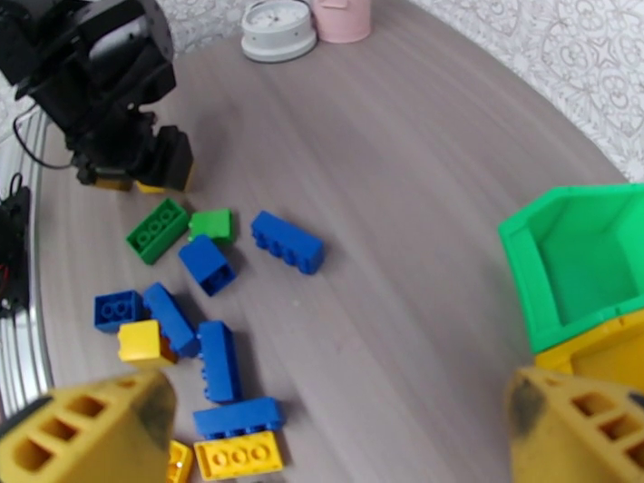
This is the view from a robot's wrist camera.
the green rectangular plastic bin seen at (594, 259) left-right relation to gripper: Right
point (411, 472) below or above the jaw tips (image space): Below
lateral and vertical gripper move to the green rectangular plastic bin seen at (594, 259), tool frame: Right by 258 mm, then down by 107 mm
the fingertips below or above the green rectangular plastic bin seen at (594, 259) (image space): Below
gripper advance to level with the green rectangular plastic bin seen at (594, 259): 206 mm
